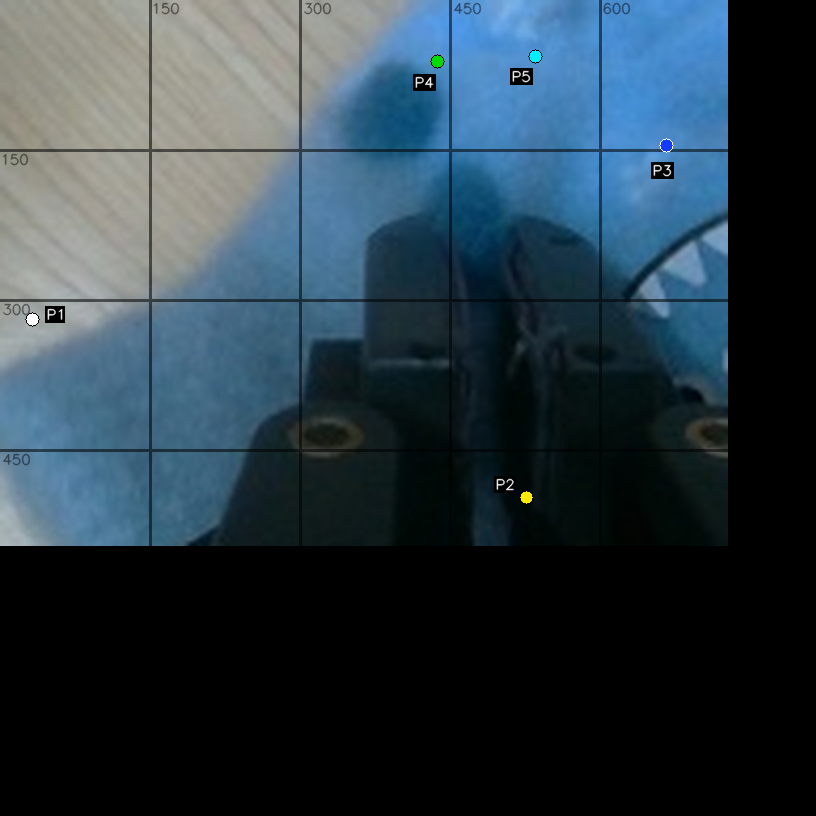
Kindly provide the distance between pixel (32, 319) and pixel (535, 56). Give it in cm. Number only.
8.2
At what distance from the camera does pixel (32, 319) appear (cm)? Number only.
13.7
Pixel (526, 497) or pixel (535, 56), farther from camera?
pixel (535, 56)
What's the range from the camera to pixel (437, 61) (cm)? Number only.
10.8
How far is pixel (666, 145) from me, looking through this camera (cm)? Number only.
9.6
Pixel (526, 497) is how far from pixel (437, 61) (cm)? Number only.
5.3
